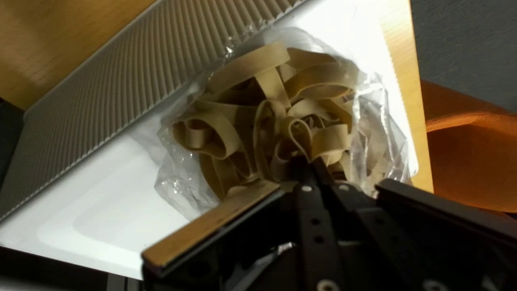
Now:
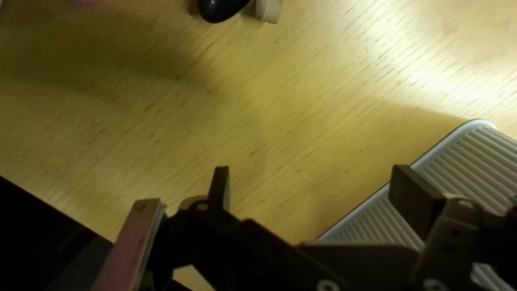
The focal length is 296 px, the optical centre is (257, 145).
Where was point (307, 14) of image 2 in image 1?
out of view
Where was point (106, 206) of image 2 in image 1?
out of view
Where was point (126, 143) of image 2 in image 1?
out of view
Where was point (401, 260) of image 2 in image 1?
on the gripper
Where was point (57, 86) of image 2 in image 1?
out of view
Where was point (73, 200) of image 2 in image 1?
out of view
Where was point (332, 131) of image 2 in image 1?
out of view
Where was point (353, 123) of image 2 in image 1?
out of view
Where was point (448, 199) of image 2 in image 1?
on the gripper
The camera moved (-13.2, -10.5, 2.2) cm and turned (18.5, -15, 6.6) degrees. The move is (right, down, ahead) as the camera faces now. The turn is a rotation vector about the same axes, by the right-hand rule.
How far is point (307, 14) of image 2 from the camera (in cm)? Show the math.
Same point in image 1: out of view, so can't triangulate
Depth by eye ≈ 23.6 cm
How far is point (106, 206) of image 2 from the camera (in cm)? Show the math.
Same point in image 1: out of view, so can't triangulate
Depth by eye ≈ 29.5 cm
